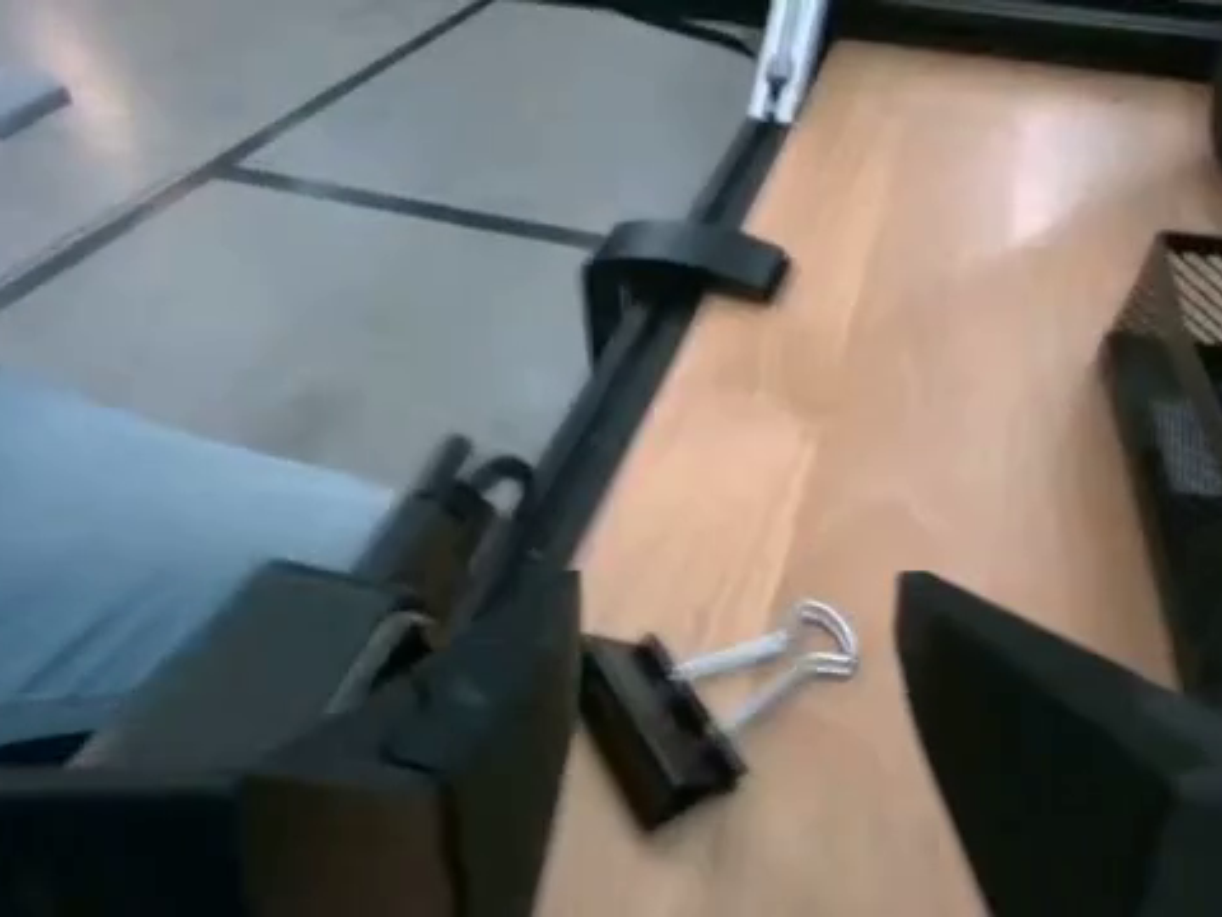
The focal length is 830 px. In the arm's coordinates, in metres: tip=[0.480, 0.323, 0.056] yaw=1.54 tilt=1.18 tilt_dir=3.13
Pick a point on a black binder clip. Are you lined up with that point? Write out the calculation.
Black binder clip: at (673, 760)
Where the gripper would land, going straight down: (727, 789)
Error right in the picture ≈ -0.010 m
Error up in the picture ≈ 0.004 m
Picture right, in the arm's axes = (cos(yaw), sin(yaw)) = (cos(1.54), sin(1.54)) = (0.031, 1.000)
Picture up, in the arm's axes = (-sin(yaw), cos(yaw)) = (-1.000, 0.031)
Move = error right × picture right + error up × picture up = -0.010 × (0.031, 1.000) + 0.004 × (-1.000, 0.031) = (-0.004, -0.010) m
Goal = tip + move = (0.480, 0.323) + (-0.004, -0.010) = (0.476, 0.313) m
Distance to move = √((-0.004)² + (-0.010)²) = 0.011 m
Lined up (within 0.02 m)? 0.011 < 0.02, so yes
